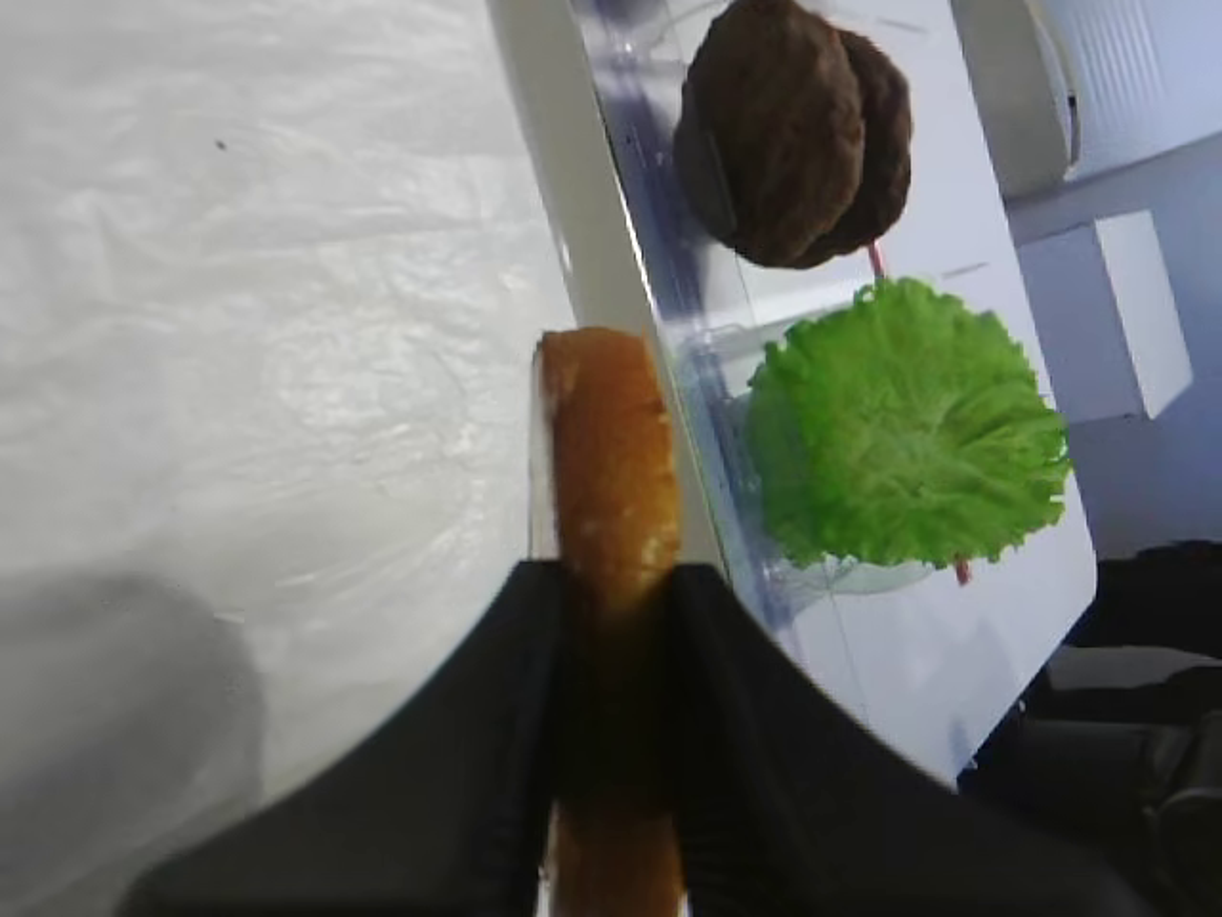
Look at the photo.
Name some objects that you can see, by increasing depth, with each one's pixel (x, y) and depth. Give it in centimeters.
1. brown meat patty: [770, 136]; 32.7 cm
2. brown meat patty: [881, 199]; 32.8 cm
3. green lettuce: [904, 423]; 33.3 cm
4. clear plastic container: [716, 312]; 38.1 cm
5. white box: [1102, 297]; 145.4 cm

